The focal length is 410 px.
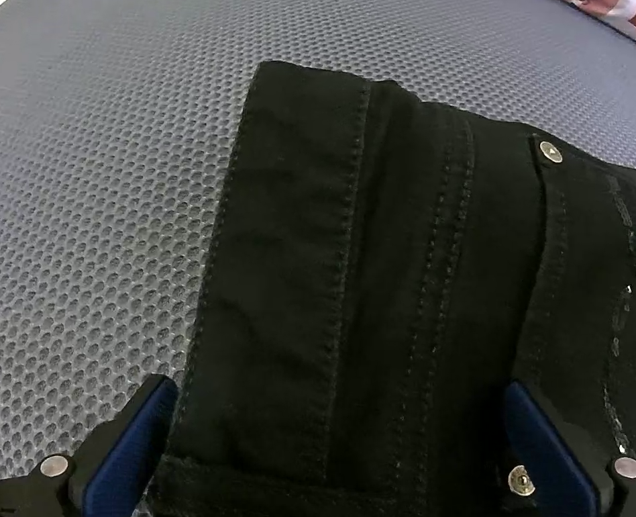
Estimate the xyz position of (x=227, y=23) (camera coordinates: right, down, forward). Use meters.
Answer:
(-0.057, -0.145, 0.222)

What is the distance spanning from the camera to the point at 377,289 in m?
0.102

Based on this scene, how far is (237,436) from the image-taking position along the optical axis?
8.4cm

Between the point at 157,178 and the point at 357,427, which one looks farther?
the point at 157,178

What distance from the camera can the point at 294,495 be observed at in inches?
3.24

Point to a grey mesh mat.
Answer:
(68, 176)

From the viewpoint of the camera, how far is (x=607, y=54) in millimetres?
272

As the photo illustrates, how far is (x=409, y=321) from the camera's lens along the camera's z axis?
3.98 inches

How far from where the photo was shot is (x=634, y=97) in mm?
242

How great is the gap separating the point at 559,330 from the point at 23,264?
0.196 meters

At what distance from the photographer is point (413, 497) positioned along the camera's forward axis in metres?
0.087

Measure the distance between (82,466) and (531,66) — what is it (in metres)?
0.309

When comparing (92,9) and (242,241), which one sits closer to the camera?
(242,241)

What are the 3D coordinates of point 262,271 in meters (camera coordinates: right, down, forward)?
(-0.013, 0.003, 0.096)

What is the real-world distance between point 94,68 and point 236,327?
0.199 metres

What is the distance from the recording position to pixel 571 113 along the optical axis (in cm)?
21.2

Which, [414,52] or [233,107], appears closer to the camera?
[233,107]

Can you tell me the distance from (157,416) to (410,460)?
6.3cm
